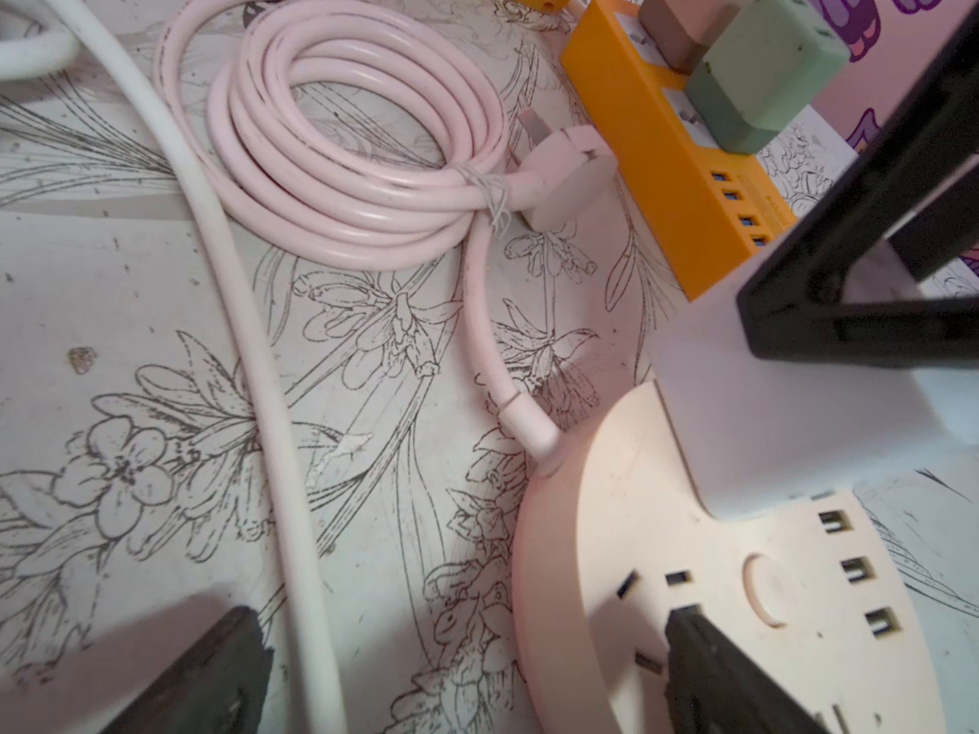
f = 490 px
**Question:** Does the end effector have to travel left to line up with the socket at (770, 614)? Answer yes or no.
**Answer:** No.

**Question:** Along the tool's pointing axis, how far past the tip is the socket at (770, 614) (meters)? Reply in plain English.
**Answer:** For the fingertips to be even with the socket at (770, 614), the arm must advance 0.008 m.

